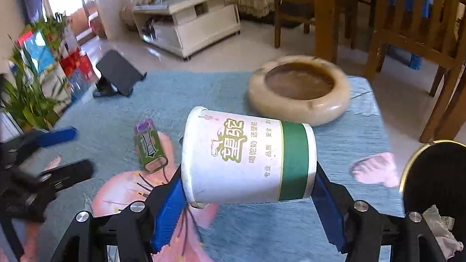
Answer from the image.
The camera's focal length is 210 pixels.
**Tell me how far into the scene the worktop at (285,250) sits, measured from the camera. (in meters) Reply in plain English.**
The worktop at (285,250) lies at roughly 0.142 m from the camera.

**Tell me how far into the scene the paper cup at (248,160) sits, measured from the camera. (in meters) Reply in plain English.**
The paper cup at (248,160) lies at roughly 0.094 m from the camera.

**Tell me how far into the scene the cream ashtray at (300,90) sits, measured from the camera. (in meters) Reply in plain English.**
The cream ashtray at (300,90) lies at roughly 0.278 m from the camera.

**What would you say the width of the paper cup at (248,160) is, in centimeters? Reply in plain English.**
The paper cup at (248,160) measures 4.7 cm across.

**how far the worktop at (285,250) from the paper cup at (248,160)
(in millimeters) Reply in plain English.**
The worktop at (285,250) and the paper cup at (248,160) are 110 mm apart.

